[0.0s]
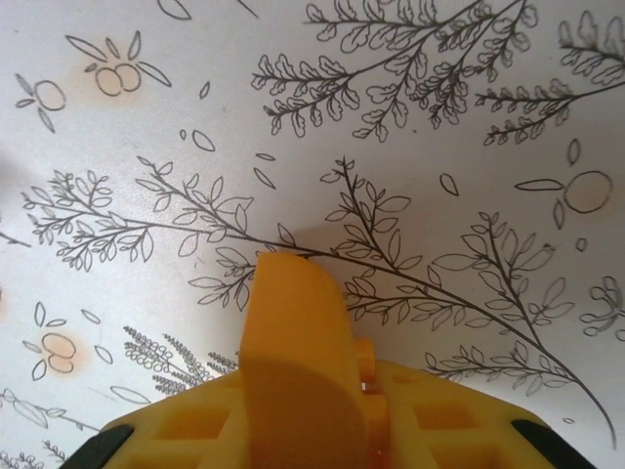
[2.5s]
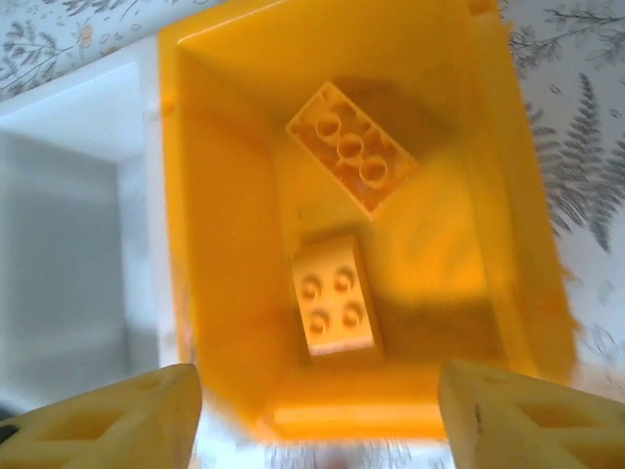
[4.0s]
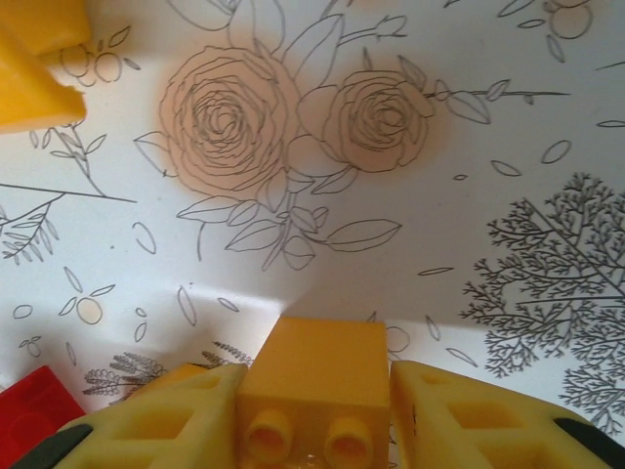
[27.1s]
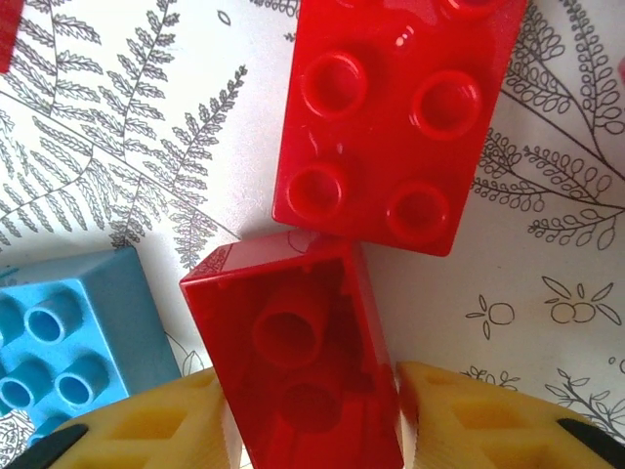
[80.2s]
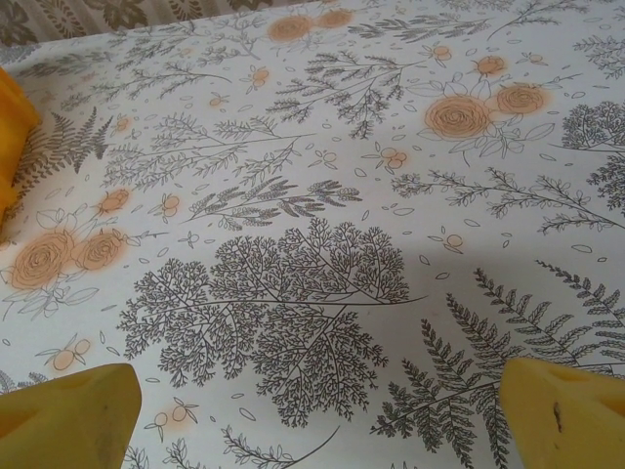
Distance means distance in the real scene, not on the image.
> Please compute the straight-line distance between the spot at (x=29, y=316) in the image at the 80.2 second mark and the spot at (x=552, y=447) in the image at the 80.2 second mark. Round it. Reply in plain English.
roughly 0.26 meters
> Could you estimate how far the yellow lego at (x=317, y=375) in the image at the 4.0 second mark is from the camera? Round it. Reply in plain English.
Its depth is about 0.08 meters.
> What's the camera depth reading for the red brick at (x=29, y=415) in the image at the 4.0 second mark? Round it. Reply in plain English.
Roughly 0.12 meters from the viewpoint.
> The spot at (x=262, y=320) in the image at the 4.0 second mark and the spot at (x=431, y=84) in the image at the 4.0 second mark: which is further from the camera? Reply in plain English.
The spot at (x=262, y=320) in the image at the 4.0 second mark.
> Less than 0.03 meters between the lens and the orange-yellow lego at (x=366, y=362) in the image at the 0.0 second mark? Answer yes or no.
No
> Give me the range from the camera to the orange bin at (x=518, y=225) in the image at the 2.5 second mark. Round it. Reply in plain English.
It's roughly 0.10 meters from the lens.
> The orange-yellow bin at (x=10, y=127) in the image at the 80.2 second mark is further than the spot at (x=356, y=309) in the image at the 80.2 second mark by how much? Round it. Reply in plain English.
0.10 meters behind.
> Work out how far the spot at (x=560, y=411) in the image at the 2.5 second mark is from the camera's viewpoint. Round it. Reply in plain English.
Looks like 0.07 meters.
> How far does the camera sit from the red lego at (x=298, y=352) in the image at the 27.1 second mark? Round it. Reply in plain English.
About 0.07 meters.
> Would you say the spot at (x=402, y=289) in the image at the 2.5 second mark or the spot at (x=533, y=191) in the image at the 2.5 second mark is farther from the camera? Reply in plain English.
The spot at (x=402, y=289) in the image at the 2.5 second mark, by depth.
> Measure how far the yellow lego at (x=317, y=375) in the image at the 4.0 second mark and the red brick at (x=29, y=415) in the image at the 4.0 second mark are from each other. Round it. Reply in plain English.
I get 0.10 meters.
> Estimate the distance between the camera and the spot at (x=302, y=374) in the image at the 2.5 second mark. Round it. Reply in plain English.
Somewhere near 0.18 meters.
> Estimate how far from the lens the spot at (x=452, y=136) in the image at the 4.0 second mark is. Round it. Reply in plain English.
0.10 meters.
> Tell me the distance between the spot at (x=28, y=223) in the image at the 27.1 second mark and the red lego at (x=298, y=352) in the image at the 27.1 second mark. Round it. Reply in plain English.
I get 0.08 meters.
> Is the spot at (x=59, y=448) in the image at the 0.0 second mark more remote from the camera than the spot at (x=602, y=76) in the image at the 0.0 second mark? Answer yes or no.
Yes
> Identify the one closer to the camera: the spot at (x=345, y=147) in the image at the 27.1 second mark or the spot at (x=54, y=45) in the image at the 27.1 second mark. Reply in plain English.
Going with the spot at (x=345, y=147) in the image at the 27.1 second mark.
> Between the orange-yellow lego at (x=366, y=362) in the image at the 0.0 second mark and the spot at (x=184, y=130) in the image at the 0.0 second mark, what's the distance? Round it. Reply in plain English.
Around 0.06 meters.
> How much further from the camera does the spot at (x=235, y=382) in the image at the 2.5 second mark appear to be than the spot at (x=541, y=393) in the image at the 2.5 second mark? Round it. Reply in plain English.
About 0.08 meters.
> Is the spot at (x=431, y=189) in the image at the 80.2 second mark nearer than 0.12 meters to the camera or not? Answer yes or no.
No
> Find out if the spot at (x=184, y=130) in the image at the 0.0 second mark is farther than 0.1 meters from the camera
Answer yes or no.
No
